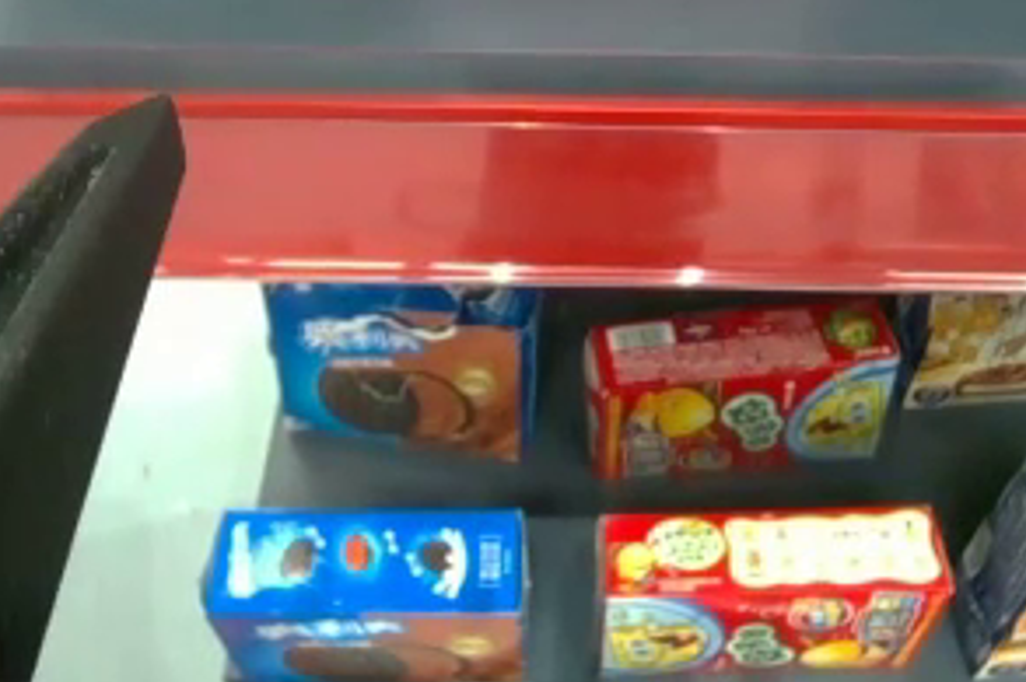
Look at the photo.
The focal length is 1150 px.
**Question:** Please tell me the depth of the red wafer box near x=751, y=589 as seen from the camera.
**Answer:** Seen from the camera, the red wafer box near x=751, y=589 lies at a depth of 492 mm.

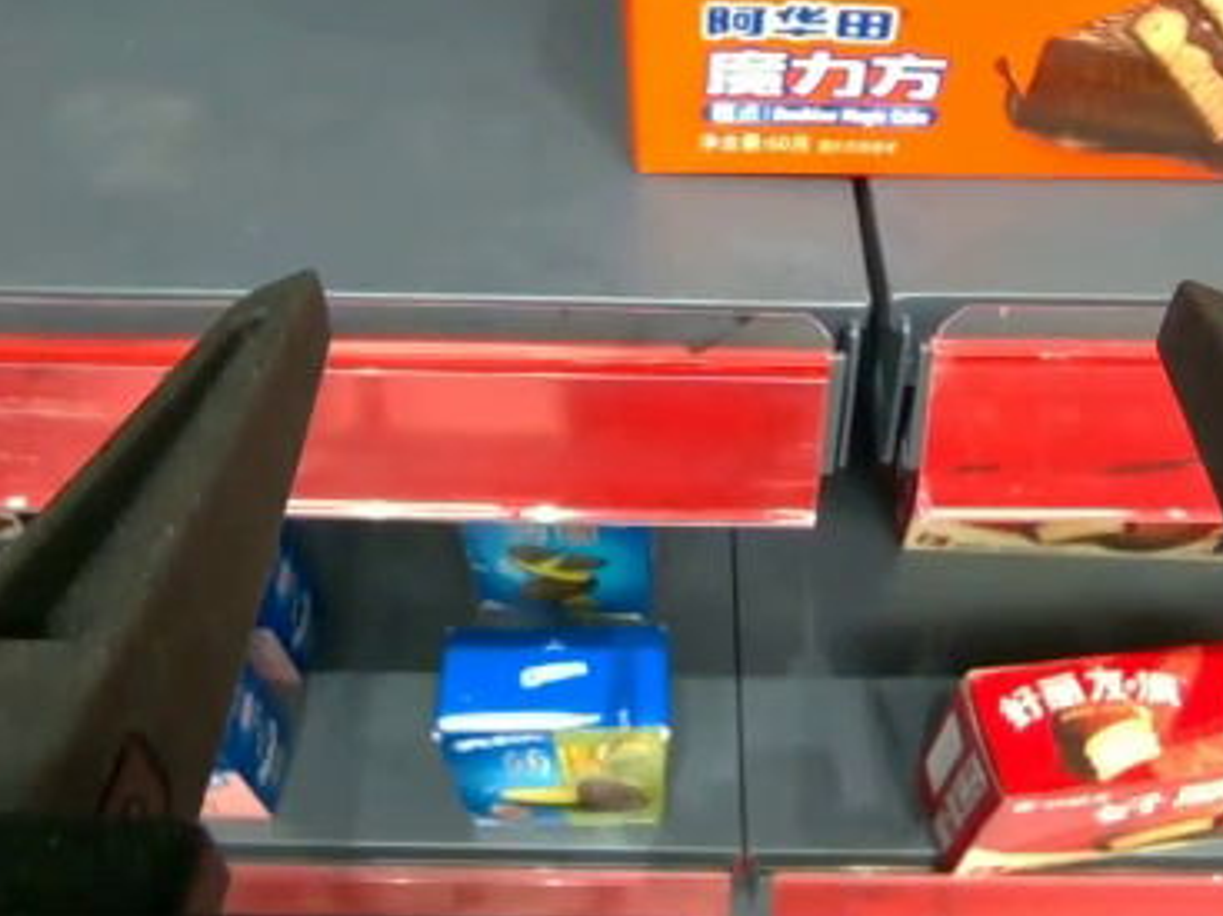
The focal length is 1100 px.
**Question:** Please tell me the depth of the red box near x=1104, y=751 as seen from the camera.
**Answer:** Seen from the camera, the red box near x=1104, y=751 lies at a depth of 475 mm.

